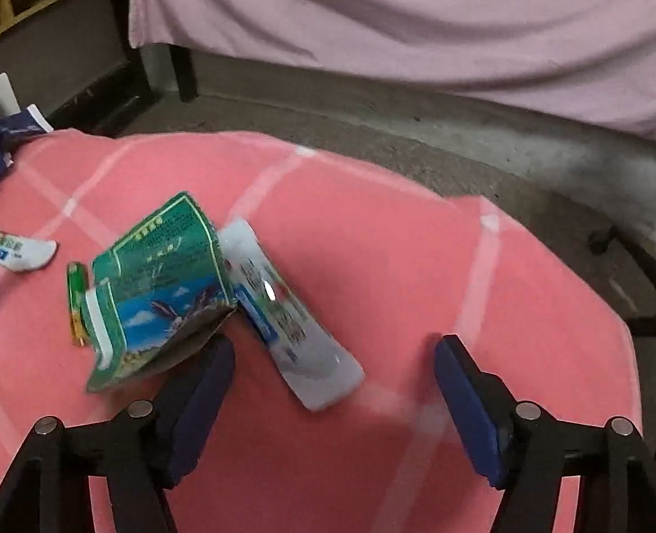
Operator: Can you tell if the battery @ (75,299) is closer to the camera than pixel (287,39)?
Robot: Yes.
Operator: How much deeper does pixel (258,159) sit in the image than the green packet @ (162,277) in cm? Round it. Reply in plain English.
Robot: Just about 5cm.
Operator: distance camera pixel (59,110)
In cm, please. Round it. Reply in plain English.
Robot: The camera is 82cm from pixel (59,110).
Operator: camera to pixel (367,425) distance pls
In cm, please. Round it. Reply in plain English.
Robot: Somewhere near 10cm.
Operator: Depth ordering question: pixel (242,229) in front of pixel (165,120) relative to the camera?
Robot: Yes.
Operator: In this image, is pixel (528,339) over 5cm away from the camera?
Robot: Yes.
